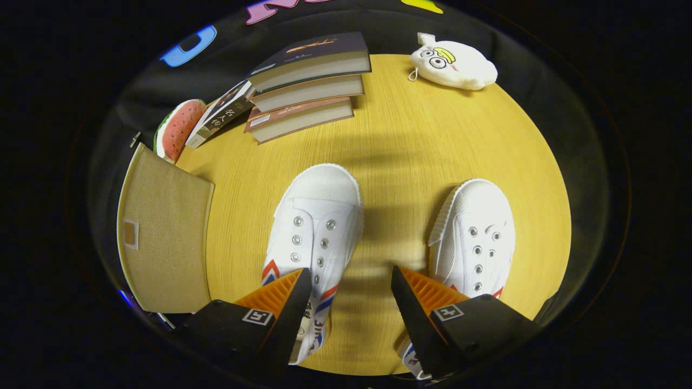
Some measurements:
Operator: How far does the camera sit from point 364,324 in mm?
Robot: I'd say 153 mm.
Operator: Depth to the wooden table at 400,140, please. [mm]
Robot: 219 mm, roughly.
Operator: Give the 3D distance separating point 253,163 and the wooden table at 400,140. [mm]
Robot: Roughly 230 mm in a straight line.
Operator: Please determine whether point 431,127 is closer to the camera than point 411,90.
Robot: Yes.
